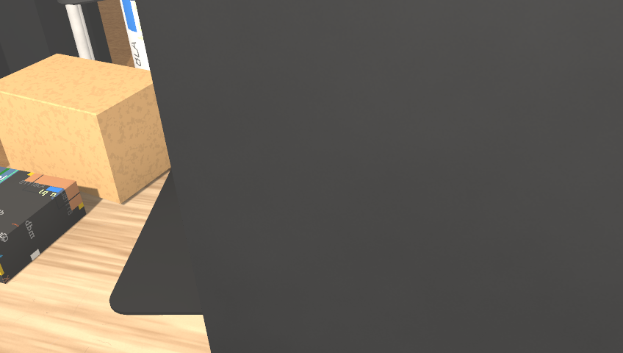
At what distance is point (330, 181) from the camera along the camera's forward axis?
20.4cm

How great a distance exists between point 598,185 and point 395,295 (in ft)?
0.26

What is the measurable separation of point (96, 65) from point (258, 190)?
276 millimetres

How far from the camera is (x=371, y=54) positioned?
0.17m

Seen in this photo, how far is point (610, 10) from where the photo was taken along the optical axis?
0.481ft

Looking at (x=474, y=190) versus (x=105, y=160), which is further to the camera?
(x=105, y=160)

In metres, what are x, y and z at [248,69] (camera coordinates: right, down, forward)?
(-0.019, -0.032, 0.193)

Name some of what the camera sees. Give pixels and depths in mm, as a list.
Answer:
- box (84, 125): 389 mm

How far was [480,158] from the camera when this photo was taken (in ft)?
0.59

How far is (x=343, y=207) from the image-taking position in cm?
20.7

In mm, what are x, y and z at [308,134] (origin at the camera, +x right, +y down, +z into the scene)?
(-1, -13, 197)

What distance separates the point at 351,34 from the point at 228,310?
5.25 inches

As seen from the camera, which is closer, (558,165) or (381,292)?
(558,165)

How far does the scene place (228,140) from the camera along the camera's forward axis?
211 millimetres

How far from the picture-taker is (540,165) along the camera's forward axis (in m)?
0.17

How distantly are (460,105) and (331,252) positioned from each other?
0.07 metres

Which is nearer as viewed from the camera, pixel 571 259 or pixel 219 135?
pixel 571 259

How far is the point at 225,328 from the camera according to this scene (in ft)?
0.87
